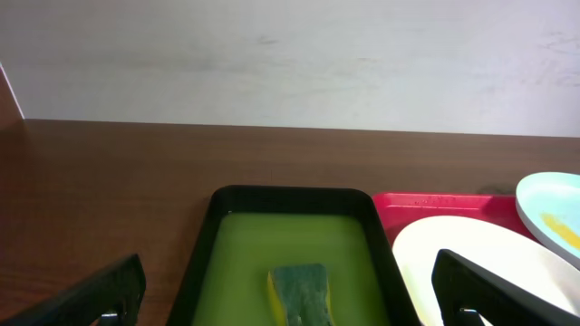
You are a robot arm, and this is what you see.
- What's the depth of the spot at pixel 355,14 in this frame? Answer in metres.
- Roughly 0.535 m
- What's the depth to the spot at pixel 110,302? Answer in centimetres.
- Roughly 7.7 cm
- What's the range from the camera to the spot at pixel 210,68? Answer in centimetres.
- Roughly 58.4 cm
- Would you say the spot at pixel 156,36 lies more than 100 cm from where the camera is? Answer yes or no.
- No
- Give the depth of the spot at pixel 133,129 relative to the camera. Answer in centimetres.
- Roughly 59.8 cm
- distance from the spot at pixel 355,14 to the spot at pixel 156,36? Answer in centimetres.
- Roughly 37.6 cm
